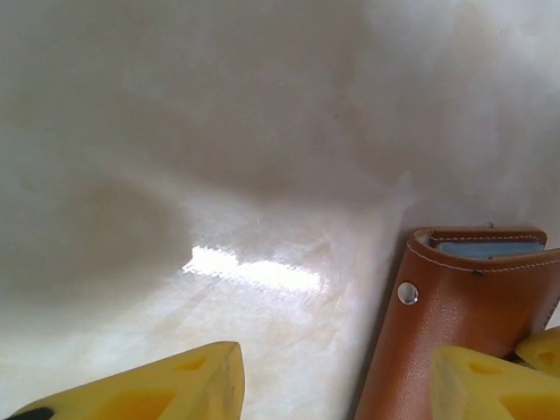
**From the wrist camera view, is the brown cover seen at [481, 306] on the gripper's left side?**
No

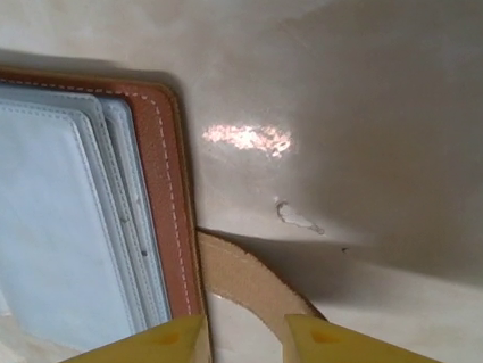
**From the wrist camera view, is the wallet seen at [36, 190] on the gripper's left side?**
Yes

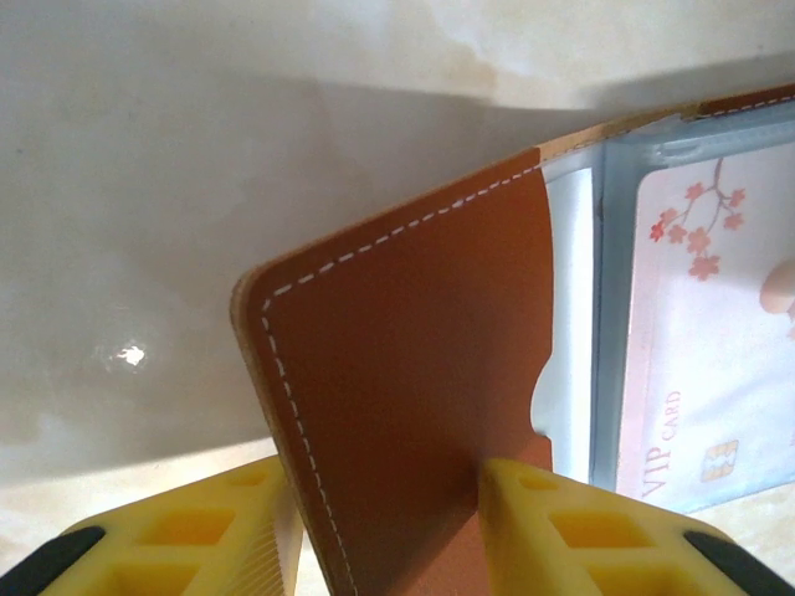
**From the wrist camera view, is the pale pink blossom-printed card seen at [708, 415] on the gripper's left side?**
No

